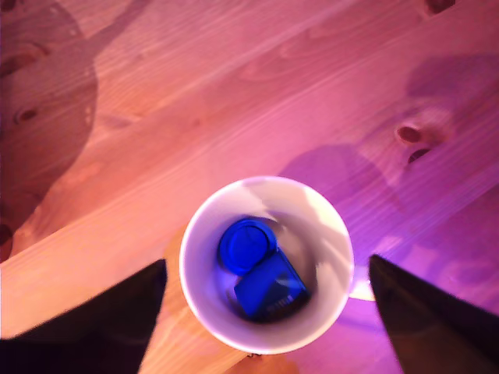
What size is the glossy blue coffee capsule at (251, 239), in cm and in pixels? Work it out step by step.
Actual size ≈ 3.6 cm
Edge pixels: (221, 262), (269, 226)
Apparent size = sqrt((269 - 221)^2 + (262 - 226)^2) = 60 px
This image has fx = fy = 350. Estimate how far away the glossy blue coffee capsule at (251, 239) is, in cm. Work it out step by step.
Distance = focal length * actual size / apparent size = 350 * 3.6 / 60 = 21.0 cm
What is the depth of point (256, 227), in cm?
21.9
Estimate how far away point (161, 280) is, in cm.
12.5
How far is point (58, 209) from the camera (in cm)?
26.0
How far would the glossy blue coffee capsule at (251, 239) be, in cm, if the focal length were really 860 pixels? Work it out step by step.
Distance = focal length * actual size / apparent size = 860 * 3.6 / 60 = 51.6 cm
